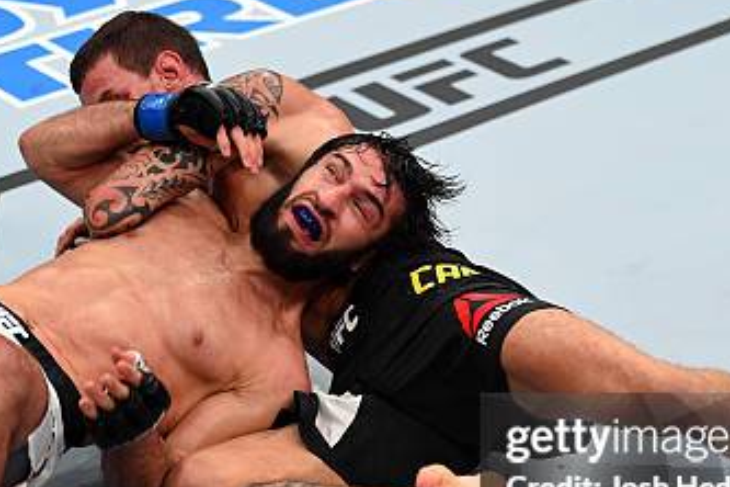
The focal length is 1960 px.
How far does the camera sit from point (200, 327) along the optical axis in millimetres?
3358

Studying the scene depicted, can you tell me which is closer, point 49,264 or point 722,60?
point 49,264

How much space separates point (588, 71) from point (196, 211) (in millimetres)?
1784

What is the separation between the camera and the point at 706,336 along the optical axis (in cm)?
383

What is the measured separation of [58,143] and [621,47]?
202 cm

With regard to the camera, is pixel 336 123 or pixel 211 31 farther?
pixel 211 31

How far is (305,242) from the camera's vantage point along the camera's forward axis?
3.47 metres

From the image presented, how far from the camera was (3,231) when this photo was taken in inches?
170

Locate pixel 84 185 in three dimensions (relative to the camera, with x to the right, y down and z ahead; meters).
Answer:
(-0.53, -0.11, 3.74)

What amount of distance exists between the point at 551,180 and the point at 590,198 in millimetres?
126

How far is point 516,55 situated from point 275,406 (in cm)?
205

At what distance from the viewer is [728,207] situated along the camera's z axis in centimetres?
436

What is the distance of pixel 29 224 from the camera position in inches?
172

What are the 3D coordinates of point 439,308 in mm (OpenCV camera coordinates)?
(129, 112, 3397)

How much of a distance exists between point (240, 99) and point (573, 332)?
0.75 meters

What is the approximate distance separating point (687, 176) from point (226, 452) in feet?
5.47

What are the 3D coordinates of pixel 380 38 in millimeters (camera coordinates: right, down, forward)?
(41, -552, 5319)

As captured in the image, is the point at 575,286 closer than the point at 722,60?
Yes

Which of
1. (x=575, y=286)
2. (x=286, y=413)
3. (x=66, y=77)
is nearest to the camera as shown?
(x=286, y=413)

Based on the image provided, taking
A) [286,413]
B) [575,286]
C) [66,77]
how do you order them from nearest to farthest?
1. [286,413]
2. [575,286]
3. [66,77]

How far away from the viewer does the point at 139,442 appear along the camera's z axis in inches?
125

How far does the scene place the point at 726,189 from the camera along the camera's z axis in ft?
14.6

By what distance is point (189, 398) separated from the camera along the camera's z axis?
3.35 metres
